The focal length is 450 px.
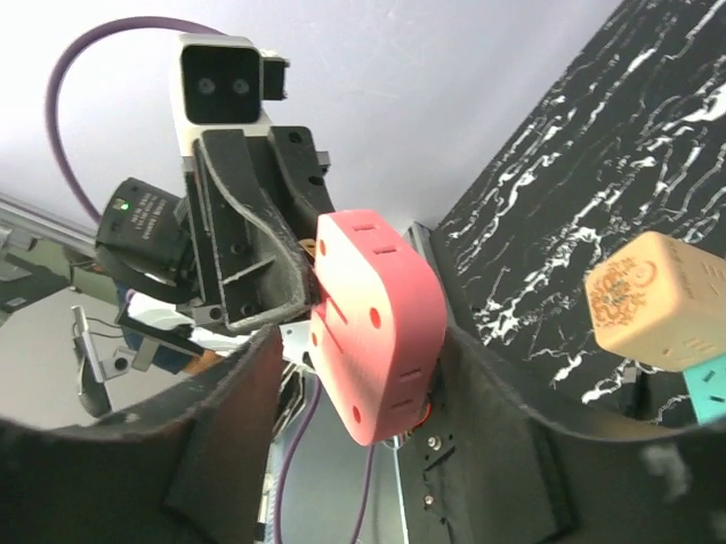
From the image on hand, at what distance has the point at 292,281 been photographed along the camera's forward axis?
15.8 cm

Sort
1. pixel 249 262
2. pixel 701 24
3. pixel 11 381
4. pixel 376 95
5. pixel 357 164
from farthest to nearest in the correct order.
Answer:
pixel 11 381 > pixel 357 164 > pixel 376 95 > pixel 701 24 > pixel 249 262

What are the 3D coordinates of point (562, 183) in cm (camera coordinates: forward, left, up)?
(47.5, -21.3, 9.5)

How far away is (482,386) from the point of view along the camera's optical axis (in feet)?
0.30

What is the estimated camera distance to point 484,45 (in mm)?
594

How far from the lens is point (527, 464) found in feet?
0.21

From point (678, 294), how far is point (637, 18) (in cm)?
41.1

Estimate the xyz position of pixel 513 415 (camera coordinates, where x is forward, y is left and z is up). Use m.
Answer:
(0.075, -0.025, -0.024)

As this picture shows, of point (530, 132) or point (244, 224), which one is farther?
point (530, 132)

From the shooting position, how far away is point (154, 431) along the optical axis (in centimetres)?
6.3

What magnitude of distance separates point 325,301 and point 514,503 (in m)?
0.09

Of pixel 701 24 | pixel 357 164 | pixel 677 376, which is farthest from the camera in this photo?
pixel 357 164

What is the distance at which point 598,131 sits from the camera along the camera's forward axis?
0.46m

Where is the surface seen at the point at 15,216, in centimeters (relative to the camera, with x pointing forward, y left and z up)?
(69.4, 54.1, 8.7)

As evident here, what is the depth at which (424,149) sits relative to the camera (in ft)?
2.23

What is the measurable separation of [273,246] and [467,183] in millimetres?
589

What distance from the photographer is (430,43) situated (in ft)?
1.94

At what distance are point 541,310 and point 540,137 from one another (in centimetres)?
23.9

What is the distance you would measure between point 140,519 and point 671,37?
21.81 inches

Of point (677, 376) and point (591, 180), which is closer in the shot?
point (677, 376)

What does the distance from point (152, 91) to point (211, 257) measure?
503 mm

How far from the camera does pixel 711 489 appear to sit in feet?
0.11

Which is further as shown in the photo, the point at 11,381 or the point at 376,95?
the point at 11,381
